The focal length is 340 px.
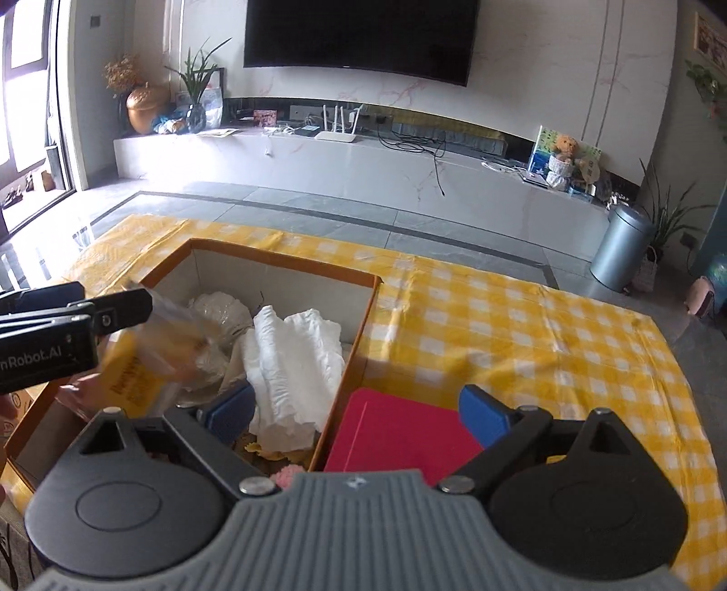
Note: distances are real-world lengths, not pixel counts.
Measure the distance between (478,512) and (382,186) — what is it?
1.637 meters

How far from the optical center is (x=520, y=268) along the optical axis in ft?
4.386

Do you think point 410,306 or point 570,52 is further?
point 570,52

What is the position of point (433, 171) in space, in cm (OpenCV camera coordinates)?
(34.5, -62.3, 145.9)

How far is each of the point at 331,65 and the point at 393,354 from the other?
1588mm

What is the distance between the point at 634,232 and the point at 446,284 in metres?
1.330

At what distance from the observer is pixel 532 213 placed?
1453mm

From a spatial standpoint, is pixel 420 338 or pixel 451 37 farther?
pixel 451 37

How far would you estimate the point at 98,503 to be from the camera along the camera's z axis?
46 mm

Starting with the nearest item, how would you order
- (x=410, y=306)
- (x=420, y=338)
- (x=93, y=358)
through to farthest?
(x=93, y=358) < (x=420, y=338) < (x=410, y=306)

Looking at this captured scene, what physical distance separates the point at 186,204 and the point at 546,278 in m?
1.735

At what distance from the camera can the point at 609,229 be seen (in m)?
1.271

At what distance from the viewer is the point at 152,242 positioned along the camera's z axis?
1.675 feet

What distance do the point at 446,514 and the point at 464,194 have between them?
1622 mm

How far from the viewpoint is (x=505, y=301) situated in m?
0.473

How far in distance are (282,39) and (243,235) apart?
1.449 metres

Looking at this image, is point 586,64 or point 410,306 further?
point 586,64

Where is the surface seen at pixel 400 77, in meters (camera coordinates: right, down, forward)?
(0.206, -1.138, 1.414)

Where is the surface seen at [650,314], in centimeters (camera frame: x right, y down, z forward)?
(142.5, 4.0, 120.5)

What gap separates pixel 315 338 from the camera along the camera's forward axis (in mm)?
284

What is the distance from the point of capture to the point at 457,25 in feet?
3.598

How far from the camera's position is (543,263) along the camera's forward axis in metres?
1.406

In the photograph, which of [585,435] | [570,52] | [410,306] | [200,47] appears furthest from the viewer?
[200,47]
